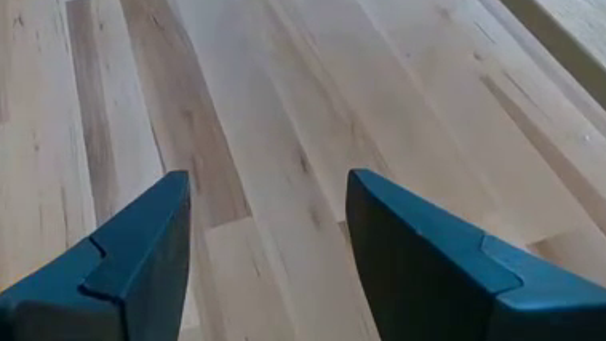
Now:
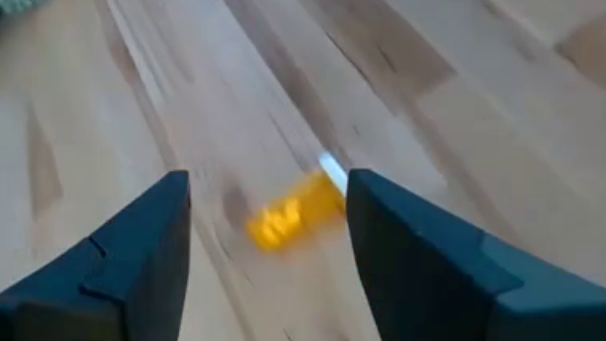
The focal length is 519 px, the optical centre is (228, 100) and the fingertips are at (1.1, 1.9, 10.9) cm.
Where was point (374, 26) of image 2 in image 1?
[198, 138]
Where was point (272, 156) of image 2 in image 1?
[45, 232]
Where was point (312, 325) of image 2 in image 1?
out of view
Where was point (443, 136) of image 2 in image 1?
[215, 275]
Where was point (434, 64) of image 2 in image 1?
[234, 198]
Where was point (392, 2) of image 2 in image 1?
[223, 122]
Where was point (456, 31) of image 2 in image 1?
[267, 174]
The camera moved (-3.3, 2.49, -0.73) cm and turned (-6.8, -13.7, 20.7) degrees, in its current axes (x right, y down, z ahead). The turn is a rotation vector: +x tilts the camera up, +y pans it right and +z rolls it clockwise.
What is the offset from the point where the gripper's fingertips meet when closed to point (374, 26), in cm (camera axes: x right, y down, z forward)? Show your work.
Same point in image 1: (198, 138)
Lens distortion: small
With the camera's turn undone = (198, 138) rotated by (6.8, 13.7, -20.7) degrees = (325, 63)
Parallax in x = 325 - 374 = -49 px
Pixels from centre = 325 - 228 = 97 px
Depth = (focal length * move right - pixels from centre * move ahead) / parallax = (519 * (-3.3) - 97 * (-0.73)) / (-49) = (-1712.7 - (-70.81)) / (-49) = -1641.89 / (-49) = 33.5 cm
Right of the camera = (x - centre x) * depth / focal length = (374 - 228) * 33.5 / 519 = 9.4 cm
Down from the camera = (y - centre y) * depth / focal length = (26 - 100) * 33.5 / 519 = -4.8 cm
From the fingertips = (right, down, depth) - fingertips = (9.4, -4.8, 33.5) - (1.1, 1.9, 10.9) = (8.3, -6.7, 22.6) cm
Between the fingers? no
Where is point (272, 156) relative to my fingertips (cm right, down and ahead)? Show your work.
Same point in image 1: (45, 232)
Lens distortion: small
With the camera's turn undone = (45, 232) rotated by (6.8, 13.7, -20.7) degrees = (219, 195)
Parallax in x = 219 - 272 = -53 px
Pixels from centre = 219 - 228 = -9 px
Depth = (focal length * move right - pixels from centre * move ahead) / parallax = (519 * (-3.3) - (-9) * (-0.73)) / (-53) = (-1712.7 - 6.57) / (-53) = -1719.27 / (-53) = 32.4 cm
Right of the camera = (x - centre x) * depth / focal length = (272 - 228) * 32.4 / 519 = 2.7 cm
Down from the camera = (y - centre y) * depth / focal length = (156 - 100) * 32.4 / 519 = 3.5 cm
From the fingertips = (right, down, depth) - fingertips = (2.7, 3.5, 32.4) - (1.1, 1.9, 10.9) = (1.6, 1.6, 21.5) cm
Between the fingers? no
